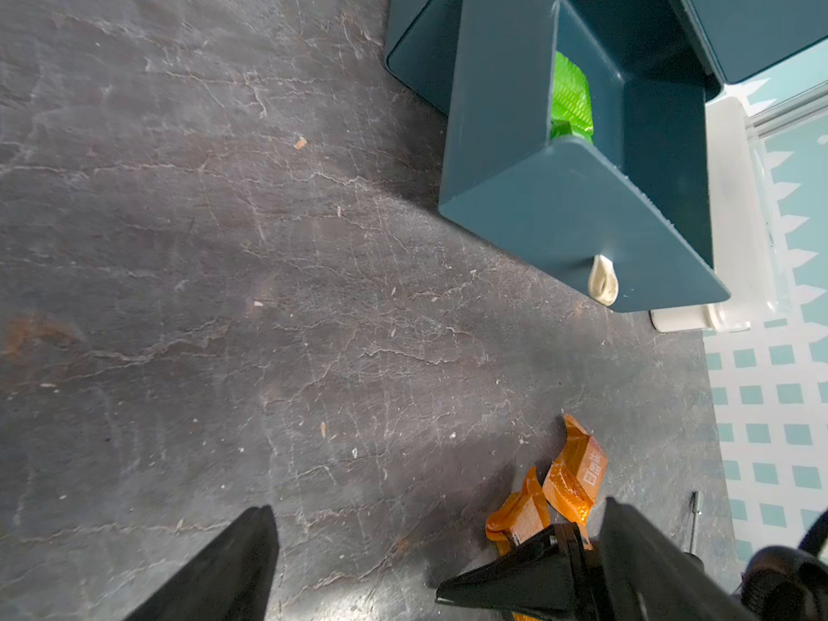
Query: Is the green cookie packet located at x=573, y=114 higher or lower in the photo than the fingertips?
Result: higher
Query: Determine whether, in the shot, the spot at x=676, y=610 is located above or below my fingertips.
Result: below
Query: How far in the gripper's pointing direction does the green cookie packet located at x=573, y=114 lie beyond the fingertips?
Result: 19.1 centimeters
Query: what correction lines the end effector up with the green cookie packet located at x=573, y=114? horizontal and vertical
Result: 8.5 centimeters right, 9.2 centimeters up
